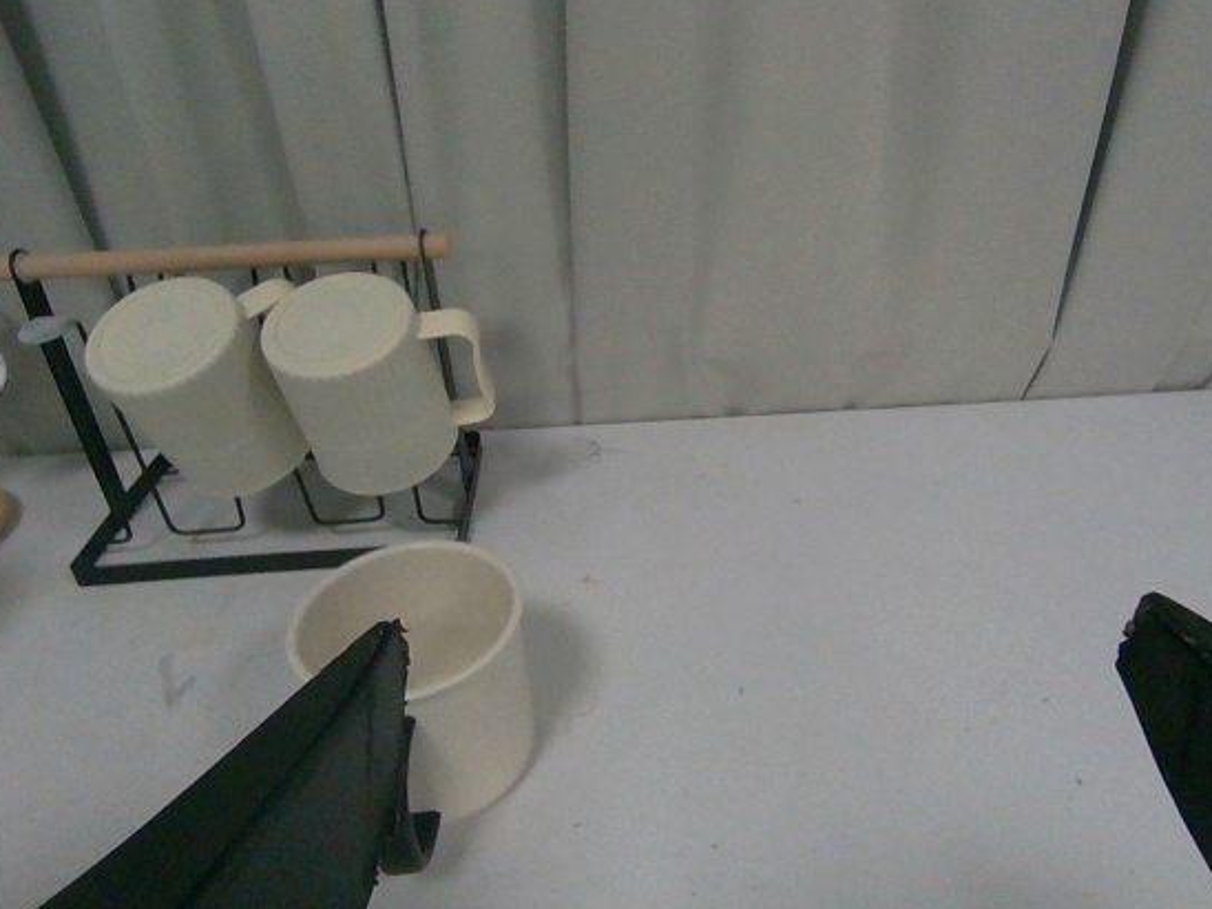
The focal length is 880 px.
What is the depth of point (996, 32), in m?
0.497
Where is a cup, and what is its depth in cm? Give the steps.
Position in the image: (452, 593)
Opposite edges: (352, 561), (526, 762)
Span in the image = √((526 - 352)² + (762 - 561)²) = 266 px
Actual span ≈ 11.6 cm
Depth = focal length · actual span / span in the image = 880 · 11.6 / 266 = 38.4 cm
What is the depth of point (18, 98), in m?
0.491
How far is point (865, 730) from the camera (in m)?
0.410
